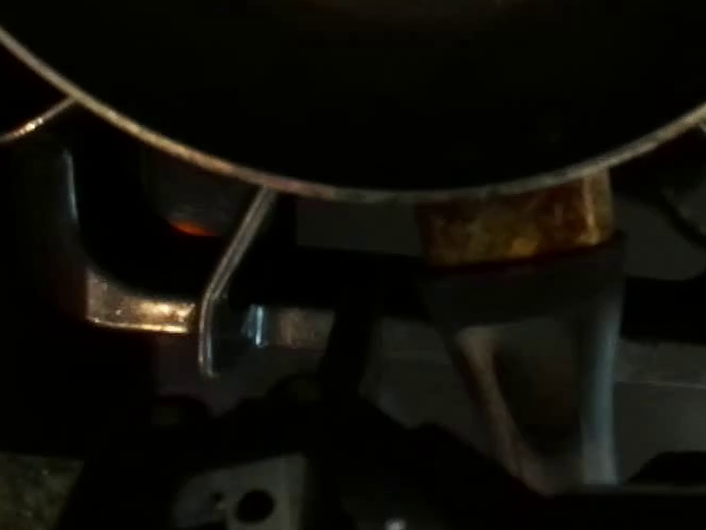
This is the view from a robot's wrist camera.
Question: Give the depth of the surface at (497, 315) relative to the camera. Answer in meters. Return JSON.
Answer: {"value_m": 0.16}

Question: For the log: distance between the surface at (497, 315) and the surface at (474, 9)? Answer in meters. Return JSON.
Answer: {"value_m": 0.07}

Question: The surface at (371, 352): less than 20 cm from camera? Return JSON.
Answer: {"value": true}

